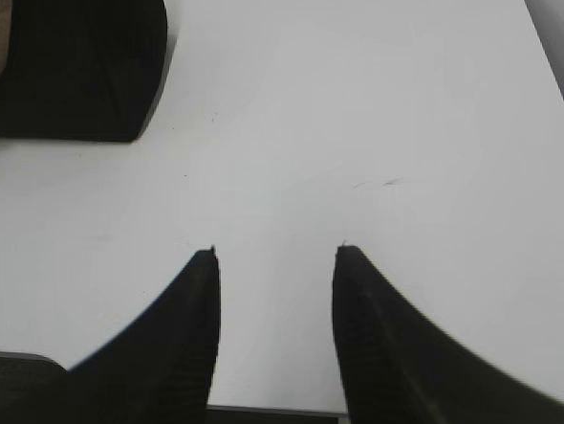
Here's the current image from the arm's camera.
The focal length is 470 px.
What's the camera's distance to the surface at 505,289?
about 34.4 centimeters
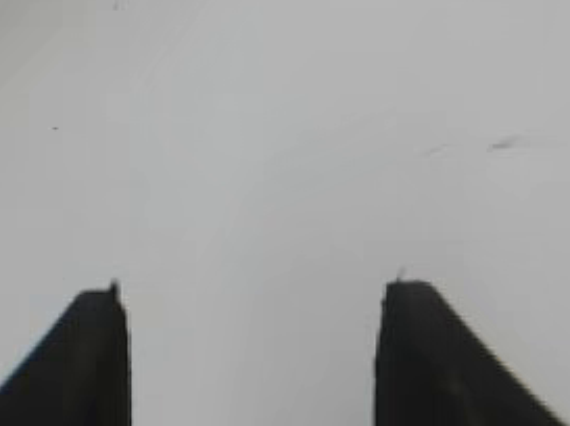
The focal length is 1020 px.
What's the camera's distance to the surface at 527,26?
about 42.3 centimeters
